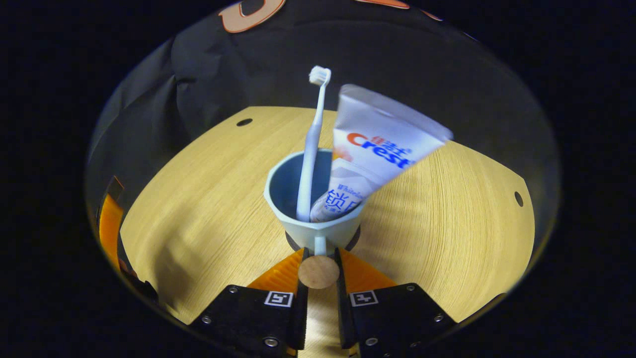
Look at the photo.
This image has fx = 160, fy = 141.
- the round wooden knob handle at 319,271 range from camera (cm): 9.0
- more remote of the spot at 233,137 and the spot at 406,96: spot at 233,137
- est. distance the round wooden knob handle at 319,271 to the spot at 233,137 (cm): 41.9
- depth of the spot at 245,299 (cm): 6.6
- the spot at 310,91 or the spot at 198,219 farther away: spot at 310,91
- the spot at 342,297 range from camera (cm): 7.7
- the spot at 224,208 z-depth (cm): 24.5
